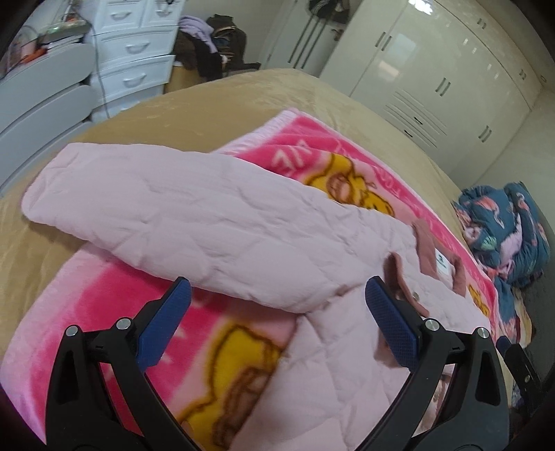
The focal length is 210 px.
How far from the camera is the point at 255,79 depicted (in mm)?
674

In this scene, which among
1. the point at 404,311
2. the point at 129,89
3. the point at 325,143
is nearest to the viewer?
the point at 404,311

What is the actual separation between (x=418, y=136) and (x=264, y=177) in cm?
252.1

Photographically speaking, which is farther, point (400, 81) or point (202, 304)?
point (400, 81)

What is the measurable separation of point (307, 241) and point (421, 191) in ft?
2.331

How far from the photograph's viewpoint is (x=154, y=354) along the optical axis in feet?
0.201

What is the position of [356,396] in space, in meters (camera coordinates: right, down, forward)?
(0.081, 0.180, 0.153)

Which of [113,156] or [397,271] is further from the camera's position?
[397,271]

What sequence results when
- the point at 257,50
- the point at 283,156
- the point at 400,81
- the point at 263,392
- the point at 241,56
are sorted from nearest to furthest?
the point at 263,392
the point at 283,156
the point at 241,56
the point at 400,81
the point at 257,50

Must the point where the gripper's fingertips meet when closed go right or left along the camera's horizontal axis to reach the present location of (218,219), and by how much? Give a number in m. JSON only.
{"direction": "left", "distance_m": 0.055}

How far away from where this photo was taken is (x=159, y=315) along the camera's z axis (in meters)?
0.073

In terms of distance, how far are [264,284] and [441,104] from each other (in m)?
2.641

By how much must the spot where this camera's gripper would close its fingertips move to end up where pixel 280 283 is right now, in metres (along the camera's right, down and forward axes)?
(0.003, 0.021, 0.056)

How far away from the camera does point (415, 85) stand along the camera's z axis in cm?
157.8

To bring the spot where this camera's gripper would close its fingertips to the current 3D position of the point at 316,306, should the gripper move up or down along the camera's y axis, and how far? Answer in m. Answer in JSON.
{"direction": "down", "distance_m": 0.053}

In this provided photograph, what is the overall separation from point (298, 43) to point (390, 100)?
149.4 cm

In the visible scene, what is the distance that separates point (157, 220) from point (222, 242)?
0.065 m

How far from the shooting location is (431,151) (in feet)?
6.451

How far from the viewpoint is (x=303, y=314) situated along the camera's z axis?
0.707 feet

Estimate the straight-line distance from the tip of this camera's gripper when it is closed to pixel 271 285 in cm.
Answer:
5.6

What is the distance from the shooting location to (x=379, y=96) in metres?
1.846

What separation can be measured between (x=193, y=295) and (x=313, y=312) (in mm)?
123

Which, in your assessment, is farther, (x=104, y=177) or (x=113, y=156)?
(x=113, y=156)

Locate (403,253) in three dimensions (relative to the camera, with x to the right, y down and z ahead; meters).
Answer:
(0.218, 0.056, 0.321)

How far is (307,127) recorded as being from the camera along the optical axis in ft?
1.649

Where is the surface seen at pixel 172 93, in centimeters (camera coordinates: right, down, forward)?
(-26.8, -32.8, 42.9)

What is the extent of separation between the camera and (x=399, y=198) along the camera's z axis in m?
0.501
